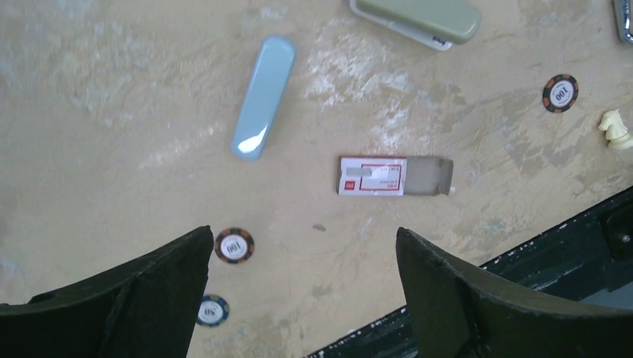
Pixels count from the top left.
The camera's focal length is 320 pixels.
The distance from the fingertips to the poker chip near (561, 87) is 342 mm.
Compared with the fingertips, the stapler near (438, 22) sits off to the side by 102 mm to the right.
To be level with the stapler near (438, 22), the gripper must still advance 183 mm.
